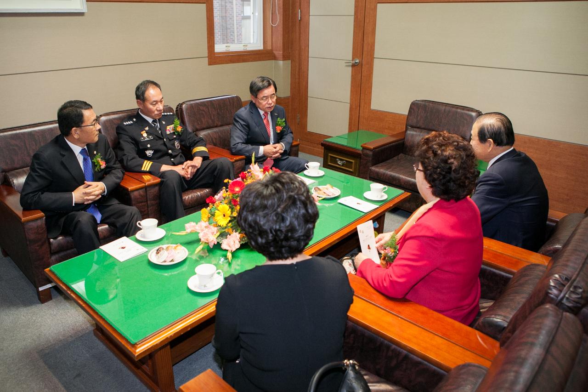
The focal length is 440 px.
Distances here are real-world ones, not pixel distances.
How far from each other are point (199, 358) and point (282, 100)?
3.69m

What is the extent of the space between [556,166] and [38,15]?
4238mm

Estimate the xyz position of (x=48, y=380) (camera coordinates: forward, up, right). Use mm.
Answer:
(2037, -857, -1140)

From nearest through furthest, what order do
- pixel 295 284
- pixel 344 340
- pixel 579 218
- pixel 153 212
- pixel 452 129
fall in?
pixel 295 284
pixel 344 340
pixel 579 218
pixel 153 212
pixel 452 129

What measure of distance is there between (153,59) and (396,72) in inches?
92.7

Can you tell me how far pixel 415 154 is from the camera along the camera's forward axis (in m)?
1.74

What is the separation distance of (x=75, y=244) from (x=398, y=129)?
3246 mm

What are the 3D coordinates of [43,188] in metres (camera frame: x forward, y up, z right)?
(2.55, 0.05, -1.45)

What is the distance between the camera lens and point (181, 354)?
210 centimetres

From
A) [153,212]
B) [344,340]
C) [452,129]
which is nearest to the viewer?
[344,340]

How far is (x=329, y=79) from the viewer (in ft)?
16.4

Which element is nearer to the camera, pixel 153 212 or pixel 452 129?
pixel 153 212

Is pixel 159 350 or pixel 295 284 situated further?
pixel 159 350

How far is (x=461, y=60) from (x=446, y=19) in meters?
0.39

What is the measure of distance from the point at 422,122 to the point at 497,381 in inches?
129

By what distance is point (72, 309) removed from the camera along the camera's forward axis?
254 cm

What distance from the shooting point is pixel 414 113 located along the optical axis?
3.96 meters

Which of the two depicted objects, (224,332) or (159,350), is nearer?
(224,332)

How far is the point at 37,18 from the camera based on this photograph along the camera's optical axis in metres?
3.22

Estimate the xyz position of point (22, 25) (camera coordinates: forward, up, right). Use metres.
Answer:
(3.16, 1.22, -1.96)

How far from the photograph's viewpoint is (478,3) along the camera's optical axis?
377 centimetres

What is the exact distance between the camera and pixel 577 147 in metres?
3.55

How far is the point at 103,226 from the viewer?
2.73 m
